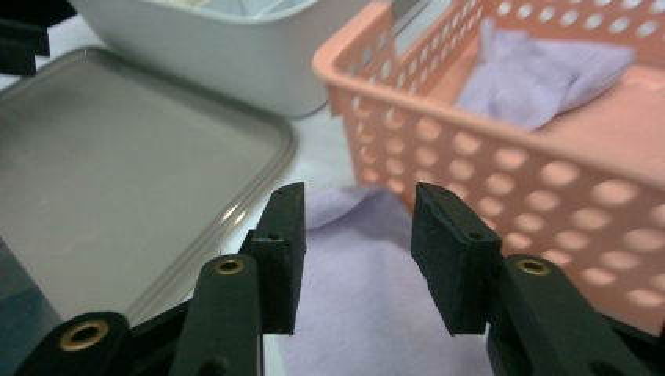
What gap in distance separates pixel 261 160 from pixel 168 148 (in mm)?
77

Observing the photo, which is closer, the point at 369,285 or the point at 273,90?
the point at 369,285

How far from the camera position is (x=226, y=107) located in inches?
10.54

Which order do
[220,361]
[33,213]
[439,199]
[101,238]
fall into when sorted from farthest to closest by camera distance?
[33,213] → [101,238] → [439,199] → [220,361]

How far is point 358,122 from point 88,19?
327 millimetres

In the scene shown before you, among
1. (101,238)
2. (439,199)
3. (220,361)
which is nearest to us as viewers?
(220,361)

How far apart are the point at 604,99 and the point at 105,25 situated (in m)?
0.400

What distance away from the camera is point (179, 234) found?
7.83 inches

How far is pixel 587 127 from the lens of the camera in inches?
7.97

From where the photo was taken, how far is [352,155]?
6.90 inches

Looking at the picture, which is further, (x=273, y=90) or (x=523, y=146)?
(x=273, y=90)

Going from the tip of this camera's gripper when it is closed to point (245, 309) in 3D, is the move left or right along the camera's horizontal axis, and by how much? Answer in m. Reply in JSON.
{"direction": "left", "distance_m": 0.023}

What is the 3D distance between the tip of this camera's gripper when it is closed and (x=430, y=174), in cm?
5.1

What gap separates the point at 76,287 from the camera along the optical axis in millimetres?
186

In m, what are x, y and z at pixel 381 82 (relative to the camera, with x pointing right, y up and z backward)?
(0.027, 0.057, -0.183)

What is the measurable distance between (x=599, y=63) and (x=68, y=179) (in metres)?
0.365

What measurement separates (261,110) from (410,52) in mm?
114

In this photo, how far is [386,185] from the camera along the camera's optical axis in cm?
17.6

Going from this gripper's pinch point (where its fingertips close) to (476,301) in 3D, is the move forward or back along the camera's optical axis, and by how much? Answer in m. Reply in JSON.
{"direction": "back", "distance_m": 0.037}

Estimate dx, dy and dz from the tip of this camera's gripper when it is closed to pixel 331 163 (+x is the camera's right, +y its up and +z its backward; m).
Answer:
(-0.009, 0.022, -0.106)

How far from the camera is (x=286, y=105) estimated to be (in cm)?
23.6

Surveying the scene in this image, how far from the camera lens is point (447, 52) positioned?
24.2 centimetres

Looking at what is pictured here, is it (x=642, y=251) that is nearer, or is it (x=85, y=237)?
(x=642, y=251)

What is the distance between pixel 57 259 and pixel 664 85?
39.1cm

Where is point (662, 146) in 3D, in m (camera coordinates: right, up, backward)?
(0.183, 0.023, -0.188)

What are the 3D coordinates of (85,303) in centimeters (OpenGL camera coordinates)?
(-13.0, -6.1, -17.9)

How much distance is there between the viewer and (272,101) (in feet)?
0.773
